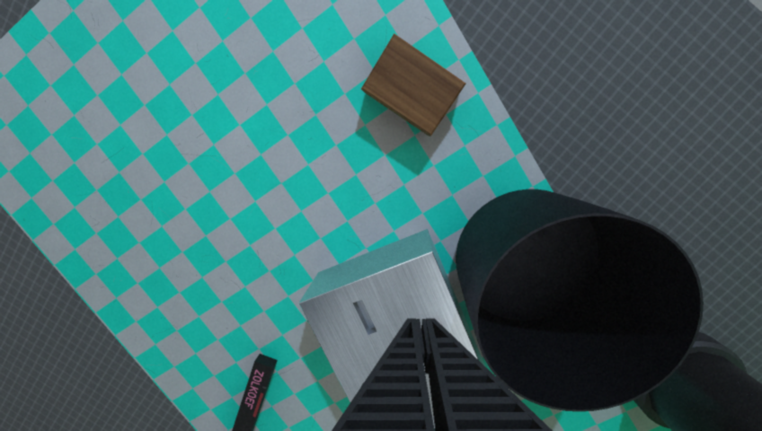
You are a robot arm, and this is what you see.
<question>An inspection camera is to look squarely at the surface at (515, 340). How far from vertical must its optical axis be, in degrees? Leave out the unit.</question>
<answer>88</answer>
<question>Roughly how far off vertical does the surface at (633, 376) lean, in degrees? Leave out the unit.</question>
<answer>0</answer>
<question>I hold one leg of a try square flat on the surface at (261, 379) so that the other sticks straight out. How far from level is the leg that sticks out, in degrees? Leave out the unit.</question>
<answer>90</answer>
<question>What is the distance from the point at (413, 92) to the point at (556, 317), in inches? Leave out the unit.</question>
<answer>9</answer>
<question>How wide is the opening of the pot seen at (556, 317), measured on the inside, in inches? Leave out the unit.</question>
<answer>5</answer>
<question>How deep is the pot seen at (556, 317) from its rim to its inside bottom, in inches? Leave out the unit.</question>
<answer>4</answer>
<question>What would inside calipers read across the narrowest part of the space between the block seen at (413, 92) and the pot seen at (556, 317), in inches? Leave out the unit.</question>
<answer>3</answer>
